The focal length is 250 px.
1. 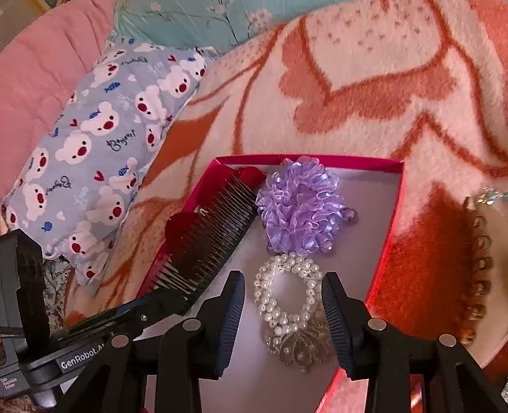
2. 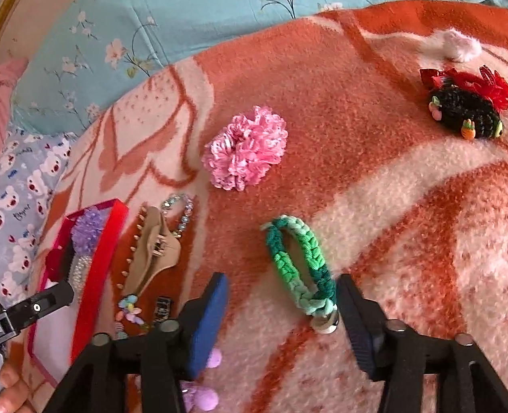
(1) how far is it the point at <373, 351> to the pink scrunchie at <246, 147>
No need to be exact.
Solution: 8 inches
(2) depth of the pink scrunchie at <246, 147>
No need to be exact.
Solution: 9 inches
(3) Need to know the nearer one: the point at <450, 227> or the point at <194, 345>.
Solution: the point at <194, 345>
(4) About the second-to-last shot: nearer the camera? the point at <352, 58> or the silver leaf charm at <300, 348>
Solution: the silver leaf charm at <300, 348>
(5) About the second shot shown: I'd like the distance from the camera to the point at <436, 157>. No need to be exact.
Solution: 6 inches
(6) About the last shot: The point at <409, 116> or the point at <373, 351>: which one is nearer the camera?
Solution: the point at <373, 351>
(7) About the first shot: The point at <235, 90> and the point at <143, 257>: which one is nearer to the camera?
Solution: the point at <143, 257>
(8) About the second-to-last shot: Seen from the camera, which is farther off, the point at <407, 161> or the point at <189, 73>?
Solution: the point at <189, 73>
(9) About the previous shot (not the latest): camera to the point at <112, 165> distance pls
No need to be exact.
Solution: 15 inches
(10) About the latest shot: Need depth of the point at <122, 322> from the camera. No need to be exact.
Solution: 9 inches
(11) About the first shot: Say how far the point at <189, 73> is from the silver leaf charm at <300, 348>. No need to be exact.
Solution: 21 inches
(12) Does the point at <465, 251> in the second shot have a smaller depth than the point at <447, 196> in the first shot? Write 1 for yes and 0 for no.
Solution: 1
